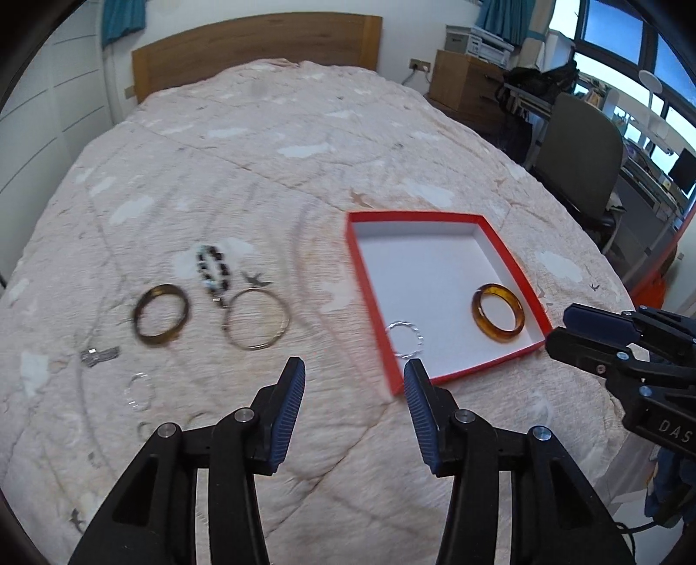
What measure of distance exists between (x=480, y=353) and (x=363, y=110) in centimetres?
82.5

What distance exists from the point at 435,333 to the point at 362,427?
0.123 metres

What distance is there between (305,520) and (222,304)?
22.4 cm

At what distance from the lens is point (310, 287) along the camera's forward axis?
282 mm

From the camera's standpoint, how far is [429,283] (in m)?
0.308

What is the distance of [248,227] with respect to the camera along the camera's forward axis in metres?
0.328

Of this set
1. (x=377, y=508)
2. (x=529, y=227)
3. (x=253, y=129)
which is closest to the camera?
(x=377, y=508)

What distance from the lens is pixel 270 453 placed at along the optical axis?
0.064 metres

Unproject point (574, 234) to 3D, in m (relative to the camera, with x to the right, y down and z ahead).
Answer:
(0.474, -0.133, 0.419)

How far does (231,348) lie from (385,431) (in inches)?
6.28

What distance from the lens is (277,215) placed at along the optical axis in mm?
344

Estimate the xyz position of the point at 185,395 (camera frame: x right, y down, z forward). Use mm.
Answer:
(-159, 93, 204)

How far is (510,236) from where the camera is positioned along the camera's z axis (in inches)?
14.95

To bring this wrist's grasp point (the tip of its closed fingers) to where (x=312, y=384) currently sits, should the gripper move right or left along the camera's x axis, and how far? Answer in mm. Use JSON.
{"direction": "left", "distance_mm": 36}

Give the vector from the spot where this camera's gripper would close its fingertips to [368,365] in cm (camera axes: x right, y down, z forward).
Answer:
(1.4, 2.8, 10.7)

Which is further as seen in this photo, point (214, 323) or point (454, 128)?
point (454, 128)

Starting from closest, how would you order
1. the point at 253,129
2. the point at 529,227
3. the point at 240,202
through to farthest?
1. the point at 240,202
2. the point at 529,227
3. the point at 253,129

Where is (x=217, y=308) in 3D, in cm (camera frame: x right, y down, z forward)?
(-14.3, 1.3, 25.6)

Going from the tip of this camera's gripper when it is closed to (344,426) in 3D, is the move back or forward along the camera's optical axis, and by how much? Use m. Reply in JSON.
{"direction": "forward", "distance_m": 0.076}

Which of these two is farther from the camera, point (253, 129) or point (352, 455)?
point (253, 129)

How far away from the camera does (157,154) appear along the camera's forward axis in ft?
1.552

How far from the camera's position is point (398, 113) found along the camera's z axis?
743 millimetres

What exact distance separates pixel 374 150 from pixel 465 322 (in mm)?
435

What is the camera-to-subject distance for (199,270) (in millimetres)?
280

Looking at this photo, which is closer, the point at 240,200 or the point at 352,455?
the point at 352,455

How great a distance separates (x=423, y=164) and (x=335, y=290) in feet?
1.270

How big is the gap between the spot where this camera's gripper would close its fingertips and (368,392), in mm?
106
